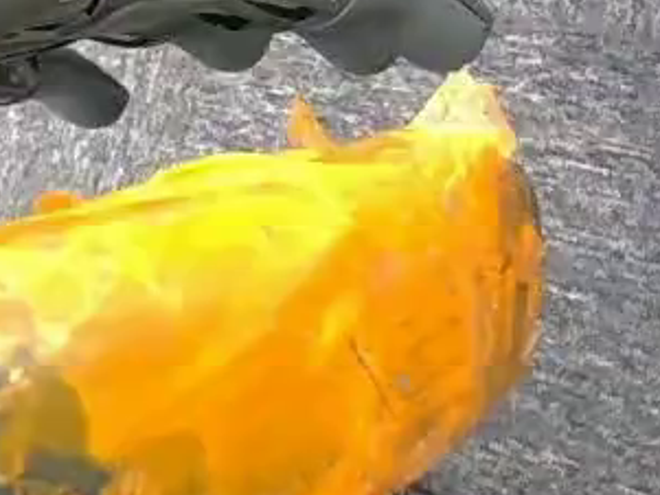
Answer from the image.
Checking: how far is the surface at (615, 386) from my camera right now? about 0.555 meters
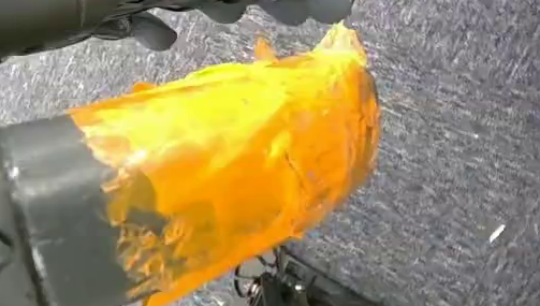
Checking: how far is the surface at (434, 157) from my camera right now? about 0.552 meters
